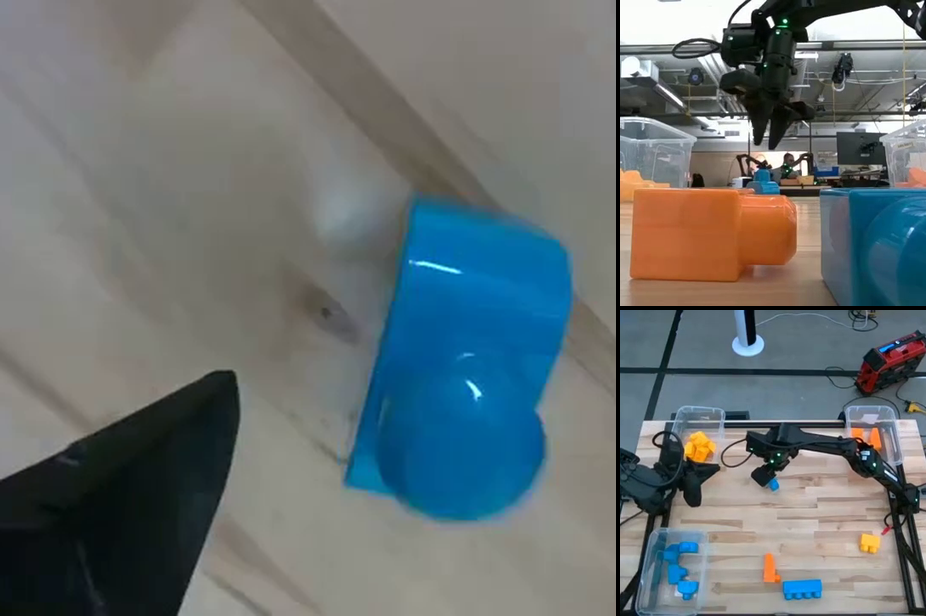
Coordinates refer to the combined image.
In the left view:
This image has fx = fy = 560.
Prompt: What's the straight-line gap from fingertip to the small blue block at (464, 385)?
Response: roughly 2cm

